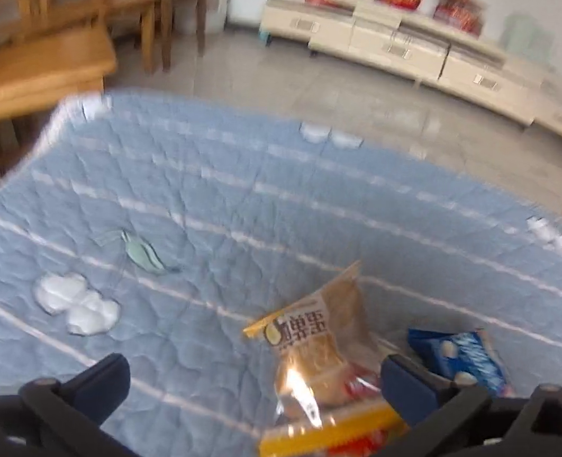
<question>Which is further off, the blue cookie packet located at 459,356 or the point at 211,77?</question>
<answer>the point at 211,77</answer>
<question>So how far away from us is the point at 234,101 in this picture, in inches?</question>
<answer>62.1 in</answer>
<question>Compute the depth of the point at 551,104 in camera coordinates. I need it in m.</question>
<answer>1.847 m</answer>
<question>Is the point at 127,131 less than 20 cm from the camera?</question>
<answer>nope</answer>
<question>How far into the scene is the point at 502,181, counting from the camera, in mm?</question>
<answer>1493 mm</answer>
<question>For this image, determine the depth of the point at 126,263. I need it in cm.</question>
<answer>24.5 cm</answer>
